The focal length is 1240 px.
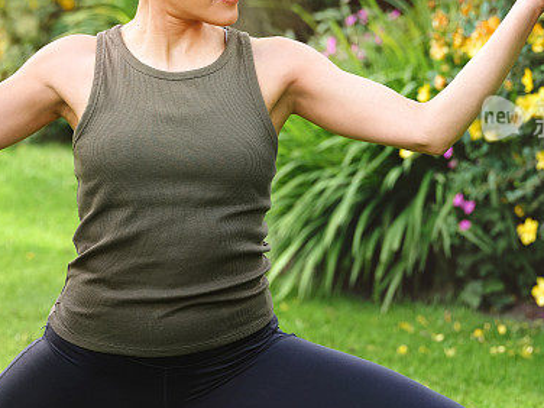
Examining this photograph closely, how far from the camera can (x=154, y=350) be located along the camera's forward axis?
2305mm

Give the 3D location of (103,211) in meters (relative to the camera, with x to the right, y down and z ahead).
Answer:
(-0.32, 0.02, 2.33)

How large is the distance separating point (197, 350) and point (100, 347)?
18 cm

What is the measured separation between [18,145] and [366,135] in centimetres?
688

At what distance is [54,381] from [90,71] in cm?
59

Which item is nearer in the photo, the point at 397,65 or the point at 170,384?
the point at 170,384

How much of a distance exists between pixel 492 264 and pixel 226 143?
11.4 feet

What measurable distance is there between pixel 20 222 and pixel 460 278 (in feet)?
8.50

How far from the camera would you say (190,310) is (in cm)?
230

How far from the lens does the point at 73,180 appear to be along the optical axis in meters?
7.98

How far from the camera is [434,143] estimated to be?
235 centimetres

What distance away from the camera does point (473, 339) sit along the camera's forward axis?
5.17m

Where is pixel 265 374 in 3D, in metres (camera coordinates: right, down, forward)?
(-0.01, 0.32, 2.35)

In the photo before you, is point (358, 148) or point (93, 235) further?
point (358, 148)

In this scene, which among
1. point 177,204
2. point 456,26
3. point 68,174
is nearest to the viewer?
point 177,204

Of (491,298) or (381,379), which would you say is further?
(491,298)

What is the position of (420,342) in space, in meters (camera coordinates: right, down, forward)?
(0.60, 0.56, 5.13)

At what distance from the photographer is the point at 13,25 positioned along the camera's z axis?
908 cm

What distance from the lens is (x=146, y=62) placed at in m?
2.39

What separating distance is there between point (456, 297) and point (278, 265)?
0.84 meters

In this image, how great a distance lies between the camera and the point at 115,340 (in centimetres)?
232

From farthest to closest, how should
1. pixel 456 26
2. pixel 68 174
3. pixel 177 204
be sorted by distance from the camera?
pixel 68 174 → pixel 456 26 → pixel 177 204

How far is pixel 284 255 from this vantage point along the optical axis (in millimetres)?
5642
